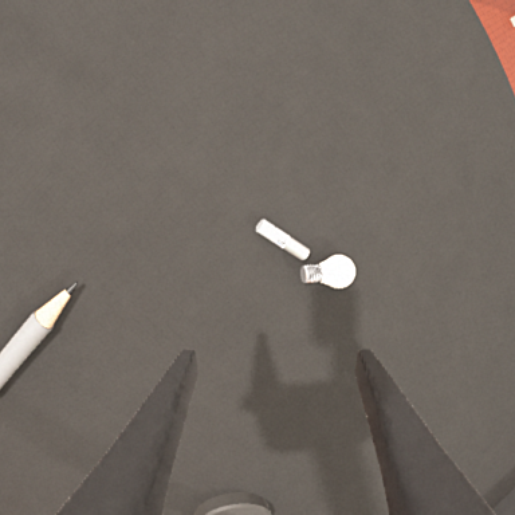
Estimate the straight-line distance from the gripper tips to the bulb @ (330, 272).
Options: 267 millimetres | 81 millimetres | 147 millimetres | 485 millimetres
Answer:
147 millimetres
I need the offset from my fingertips to the surface at (51, 55) along my own left/right, up/down and forward/back axes.
Options: left: 159 millimetres, down: 145 millimetres and forward: 123 millimetres | right: 159 millimetres, down: 145 millimetres and forward: 123 millimetres | left: 159 millimetres, up: 145 millimetres and forward: 123 millimetres | right: 159 millimetres, up: 145 millimetres and forward: 123 millimetres
Answer:
left: 159 millimetres, up: 145 millimetres and forward: 123 millimetres
How far sideways must you move the gripper to be aligned with the marker @ (22, 345)?
Options: right: 189 millimetres | left: 189 millimetres
Answer:
left: 189 millimetres
Does the surface at (28, 145) sit on the left-hand side of the gripper in this picture?
Options: Yes | No
Answer:
Yes
How far are the gripper fingertips from the battery @ (282, 239)?
Options: 142 millimetres | 200 millimetres
Answer:
142 millimetres
What's the along-axis gap between the gripper tips and the marker @ (22, 345)?
Options: 68 millimetres | 46 millimetres
Answer:
68 millimetres
